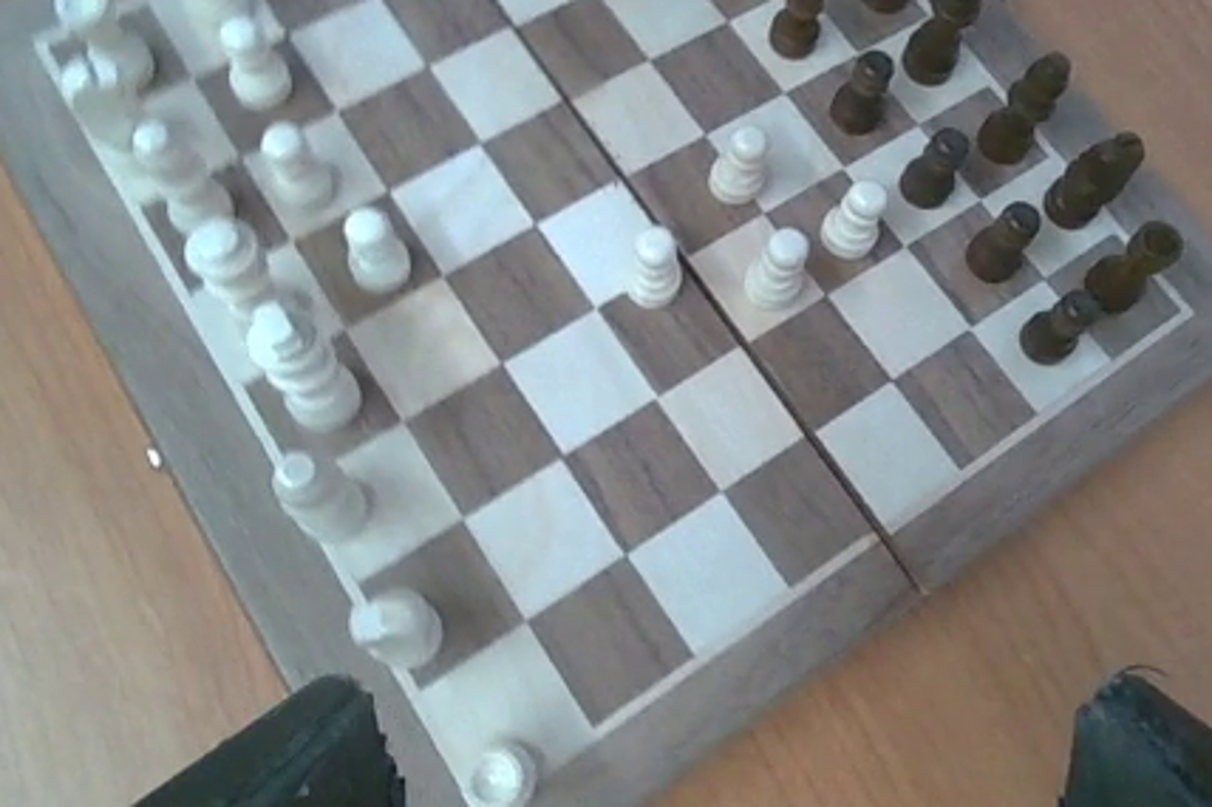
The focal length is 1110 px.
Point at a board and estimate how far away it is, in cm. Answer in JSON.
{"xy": [649, 513], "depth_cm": 28.7}
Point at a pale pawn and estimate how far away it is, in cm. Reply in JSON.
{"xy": [850, 225], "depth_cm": 30.9}
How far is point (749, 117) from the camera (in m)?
0.34
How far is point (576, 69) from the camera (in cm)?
33.3
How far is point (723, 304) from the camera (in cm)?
31.1
